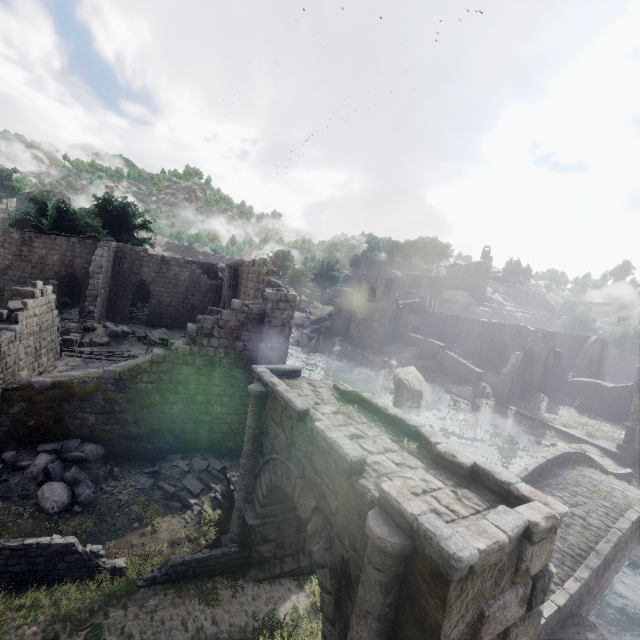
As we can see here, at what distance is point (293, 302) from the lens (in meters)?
13.9

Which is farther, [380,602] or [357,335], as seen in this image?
[357,335]

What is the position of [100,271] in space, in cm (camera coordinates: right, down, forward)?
(-1631, -360, 2378)

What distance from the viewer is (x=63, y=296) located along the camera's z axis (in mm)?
34125

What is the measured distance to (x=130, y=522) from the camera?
9820mm

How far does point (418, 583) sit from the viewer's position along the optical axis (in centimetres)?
401

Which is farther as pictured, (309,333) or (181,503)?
(309,333)

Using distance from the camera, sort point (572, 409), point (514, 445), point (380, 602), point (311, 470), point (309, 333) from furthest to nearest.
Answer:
point (309, 333)
point (572, 409)
point (514, 445)
point (311, 470)
point (380, 602)

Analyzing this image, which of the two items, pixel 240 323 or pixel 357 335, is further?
pixel 357 335

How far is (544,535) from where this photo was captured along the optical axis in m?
4.48

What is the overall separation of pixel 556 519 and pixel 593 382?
42531 mm

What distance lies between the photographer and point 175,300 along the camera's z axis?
99.9 feet

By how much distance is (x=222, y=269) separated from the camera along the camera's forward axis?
1346 inches

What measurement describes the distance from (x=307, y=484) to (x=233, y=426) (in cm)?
844

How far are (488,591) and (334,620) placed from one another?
2819mm

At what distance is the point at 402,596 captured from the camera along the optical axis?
4203mm

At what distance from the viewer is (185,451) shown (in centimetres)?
1347

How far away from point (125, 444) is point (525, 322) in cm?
8639

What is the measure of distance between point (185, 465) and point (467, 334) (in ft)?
157

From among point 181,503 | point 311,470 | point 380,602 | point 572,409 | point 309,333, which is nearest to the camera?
point 380,602

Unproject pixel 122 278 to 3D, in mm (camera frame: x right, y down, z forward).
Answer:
(-17551, -3688, 28438)

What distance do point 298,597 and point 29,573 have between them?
21.3ft

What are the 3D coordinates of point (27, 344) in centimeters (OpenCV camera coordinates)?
(-1203, 101, 1316)
